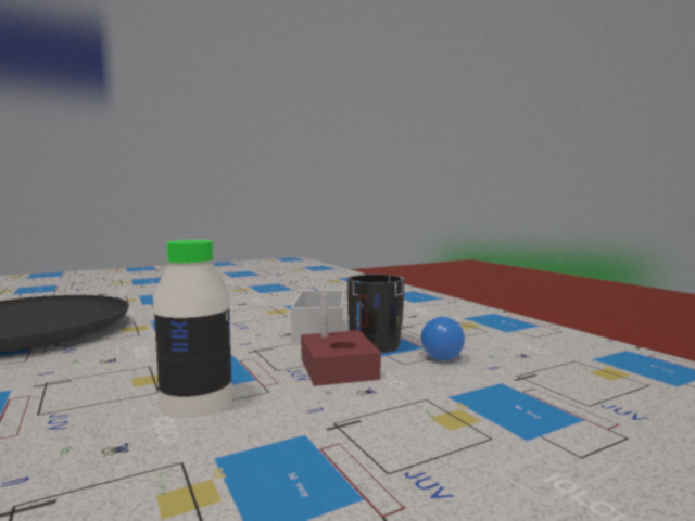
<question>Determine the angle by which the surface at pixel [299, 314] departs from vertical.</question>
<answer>Approx. 0°</answer>
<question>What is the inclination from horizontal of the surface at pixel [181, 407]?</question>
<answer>Approx. 90°</answer>
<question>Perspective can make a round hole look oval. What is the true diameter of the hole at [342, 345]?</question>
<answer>Approx. 2.2 centimeters</answer>
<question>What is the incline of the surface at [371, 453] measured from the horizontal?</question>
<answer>Approx. 0°</answer>
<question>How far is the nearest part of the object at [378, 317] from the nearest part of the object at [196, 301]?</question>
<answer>Approx. 13.6 centimeters</answer>
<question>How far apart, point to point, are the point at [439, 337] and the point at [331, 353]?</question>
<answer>Approx. 10.0 centimeters</answer>
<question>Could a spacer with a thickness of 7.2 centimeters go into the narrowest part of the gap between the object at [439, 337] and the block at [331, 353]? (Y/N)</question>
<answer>N</answer>
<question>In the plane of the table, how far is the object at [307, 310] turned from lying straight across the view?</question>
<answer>Approx. 89°</answer>
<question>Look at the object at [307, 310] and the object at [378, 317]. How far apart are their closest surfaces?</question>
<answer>Approx. 0.5 centimeters</answer>
